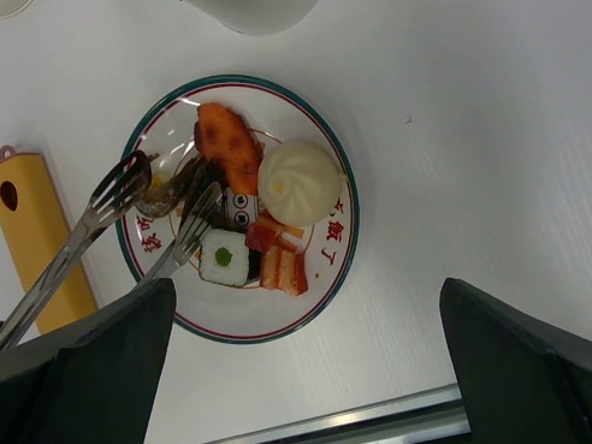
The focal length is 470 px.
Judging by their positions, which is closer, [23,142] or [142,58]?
[142,58]

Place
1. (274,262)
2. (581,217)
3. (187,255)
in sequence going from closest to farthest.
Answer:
(581,217)
(274,262)
(187,255)

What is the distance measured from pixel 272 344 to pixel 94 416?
288 mm

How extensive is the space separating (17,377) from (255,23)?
0.301 meters

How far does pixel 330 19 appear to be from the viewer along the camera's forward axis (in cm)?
33.5

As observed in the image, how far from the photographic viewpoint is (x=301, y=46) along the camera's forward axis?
34.4cm

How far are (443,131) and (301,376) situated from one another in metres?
0.214

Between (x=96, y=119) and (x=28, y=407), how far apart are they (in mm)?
376

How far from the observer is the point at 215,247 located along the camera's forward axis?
1.165 ft

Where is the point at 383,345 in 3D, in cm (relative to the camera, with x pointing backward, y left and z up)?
(-34.7, -6.5, -9.2)

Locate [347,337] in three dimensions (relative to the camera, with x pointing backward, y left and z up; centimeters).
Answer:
(-35.6, -3.9, -8.8)

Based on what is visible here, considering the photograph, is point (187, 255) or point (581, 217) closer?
point (581, 217)

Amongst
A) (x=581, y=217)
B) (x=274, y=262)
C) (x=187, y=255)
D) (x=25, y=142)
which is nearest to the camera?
(x=581, y=217)

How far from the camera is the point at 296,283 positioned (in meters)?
0.343

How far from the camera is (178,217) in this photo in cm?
38.7

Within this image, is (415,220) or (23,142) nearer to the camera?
(415,220)

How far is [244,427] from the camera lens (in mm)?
394

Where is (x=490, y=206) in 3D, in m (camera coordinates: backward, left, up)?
(-0.313, -0.131, 0.010)

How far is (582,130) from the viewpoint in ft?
0.952

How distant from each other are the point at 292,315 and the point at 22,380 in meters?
0.281

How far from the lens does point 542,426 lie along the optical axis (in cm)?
8.3

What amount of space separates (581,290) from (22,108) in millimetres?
478

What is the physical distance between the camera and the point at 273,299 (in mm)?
360
